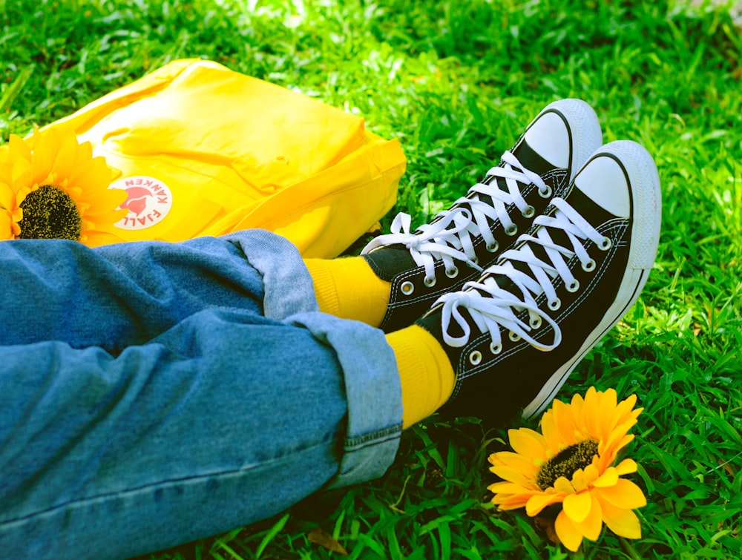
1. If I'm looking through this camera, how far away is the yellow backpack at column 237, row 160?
about 95.6 cm
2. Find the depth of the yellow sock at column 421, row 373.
about 78.4 cm
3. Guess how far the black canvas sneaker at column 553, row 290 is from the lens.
about 85.8 cm
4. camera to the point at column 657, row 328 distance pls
about 96.6 cm
